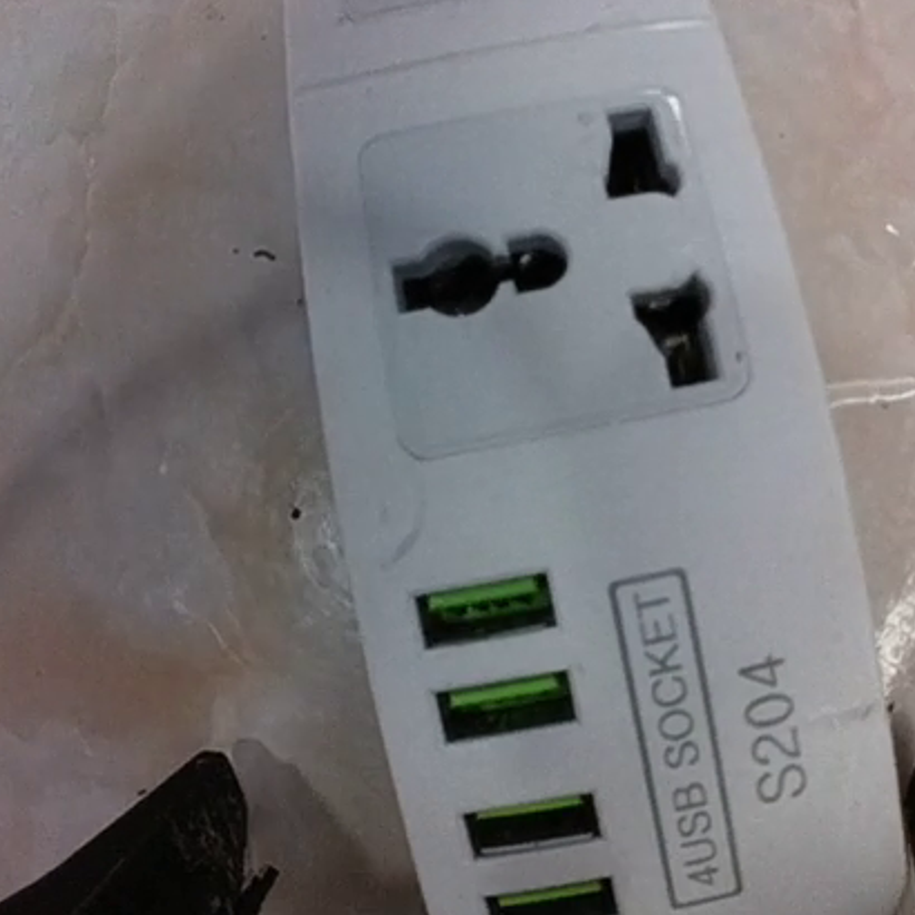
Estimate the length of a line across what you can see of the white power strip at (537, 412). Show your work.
Real span ≈ 4.8 cm
Endpoints: (329, 449), (814, 363)
Span in the image = √((814 − 329)² + (449 − 363)²) = 493 px
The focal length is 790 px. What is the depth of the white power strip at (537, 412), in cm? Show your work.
Distance = focal length × real span ÷ span in the image = 790 × 4.8 ÷ 493 = 7.7 cm
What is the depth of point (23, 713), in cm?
9.8
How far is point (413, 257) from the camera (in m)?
0.076
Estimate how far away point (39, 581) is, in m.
0.101
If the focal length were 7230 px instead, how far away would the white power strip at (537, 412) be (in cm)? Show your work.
Distance = focal length × real span ÷ span in the image = 7230 × 4.8 ÷ 493 = 70.4 cm
